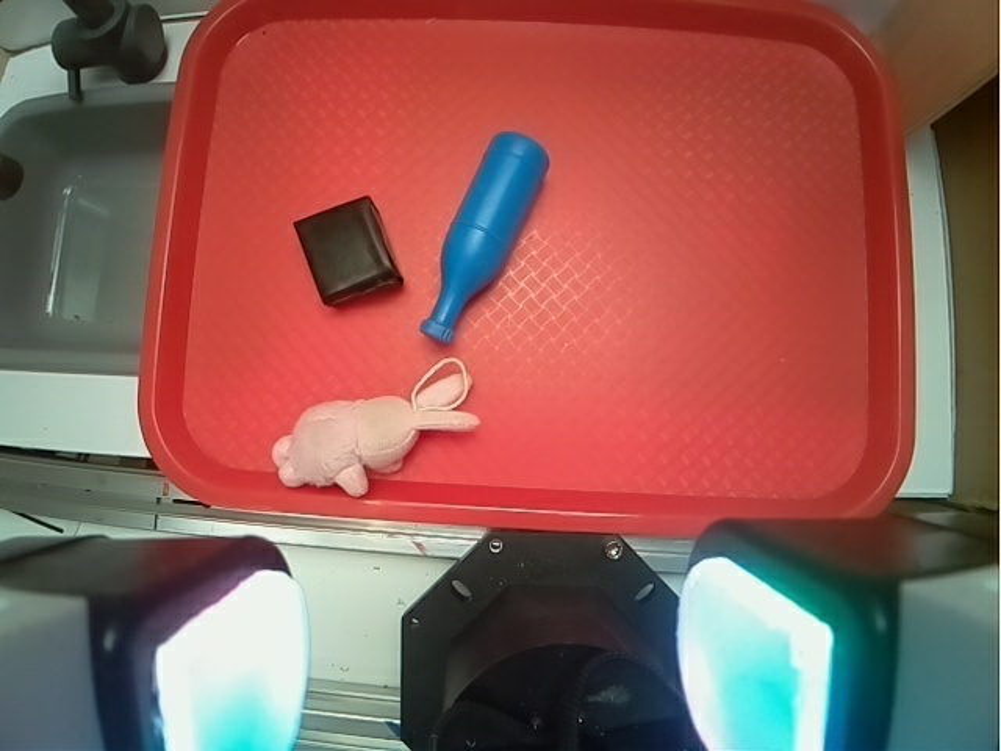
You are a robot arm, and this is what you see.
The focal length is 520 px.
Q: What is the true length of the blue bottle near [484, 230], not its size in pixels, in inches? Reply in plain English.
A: From one end to the other, the blue bottle near [484, 230] is roughly 4.7 inches.
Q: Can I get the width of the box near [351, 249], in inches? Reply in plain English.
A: The real-world width of the box near [351, 249] is close to 1.7 inches.
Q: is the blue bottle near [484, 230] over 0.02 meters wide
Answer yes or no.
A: Yes.
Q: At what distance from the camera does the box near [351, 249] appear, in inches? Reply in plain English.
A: The box near [351, 249] appears at a camera distance of 11.0 inches.
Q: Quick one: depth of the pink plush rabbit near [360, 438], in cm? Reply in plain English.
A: The range from the camera to the pink plush rabbit near [360, 438] is 25.9 centimeters.
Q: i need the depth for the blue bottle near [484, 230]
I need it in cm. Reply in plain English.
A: In this image, the depth of the blue bottle near [484, 230] is roughly 27.0 centimeters.
